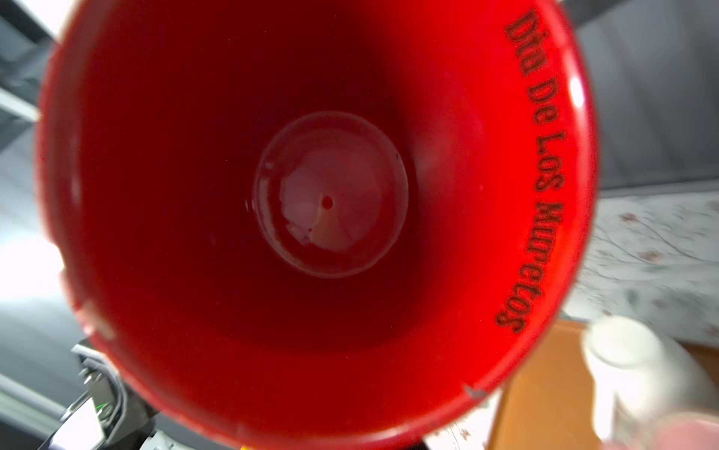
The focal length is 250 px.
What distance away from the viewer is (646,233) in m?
0.37

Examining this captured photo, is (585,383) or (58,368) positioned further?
(58,368)

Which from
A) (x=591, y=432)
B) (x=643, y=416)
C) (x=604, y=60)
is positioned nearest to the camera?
(x=643, y=416)

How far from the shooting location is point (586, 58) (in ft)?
1.16

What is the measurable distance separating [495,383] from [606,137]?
1.835 feet

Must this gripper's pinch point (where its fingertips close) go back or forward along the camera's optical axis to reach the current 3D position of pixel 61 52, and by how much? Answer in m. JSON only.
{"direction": "back", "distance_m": 0.043}

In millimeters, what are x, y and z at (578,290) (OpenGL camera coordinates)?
(358, -103, -389)

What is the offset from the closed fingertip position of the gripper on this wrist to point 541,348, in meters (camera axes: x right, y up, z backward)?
(0.291, -0.129, -0.279)

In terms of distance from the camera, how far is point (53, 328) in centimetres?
59.1

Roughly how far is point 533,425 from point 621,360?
0.529 feet

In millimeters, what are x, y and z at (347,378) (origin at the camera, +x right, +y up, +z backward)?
(0, -40, -68)

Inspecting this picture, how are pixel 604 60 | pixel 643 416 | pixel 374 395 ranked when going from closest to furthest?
1. pixel 374 395
2. pixel 643 416
3. pixel 604 60

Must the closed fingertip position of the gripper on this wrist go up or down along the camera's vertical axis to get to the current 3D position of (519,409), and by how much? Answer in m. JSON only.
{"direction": "down", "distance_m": 0.196}

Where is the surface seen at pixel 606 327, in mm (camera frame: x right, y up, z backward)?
(262, -102, -253)

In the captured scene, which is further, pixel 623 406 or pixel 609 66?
pixel 609 66

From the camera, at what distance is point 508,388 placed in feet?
1.22

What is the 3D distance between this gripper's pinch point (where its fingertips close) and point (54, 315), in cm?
86.1

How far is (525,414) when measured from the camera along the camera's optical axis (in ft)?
1.12

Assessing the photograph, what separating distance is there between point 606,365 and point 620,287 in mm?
186

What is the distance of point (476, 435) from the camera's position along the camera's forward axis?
0.37 meters

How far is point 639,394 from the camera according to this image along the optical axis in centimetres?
22.3

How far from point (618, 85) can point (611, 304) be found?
0.29 metres

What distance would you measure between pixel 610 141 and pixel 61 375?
1.22 m

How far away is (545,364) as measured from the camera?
35.9 centimetres

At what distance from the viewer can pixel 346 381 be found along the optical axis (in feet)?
0.22

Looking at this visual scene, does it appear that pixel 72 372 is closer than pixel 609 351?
No
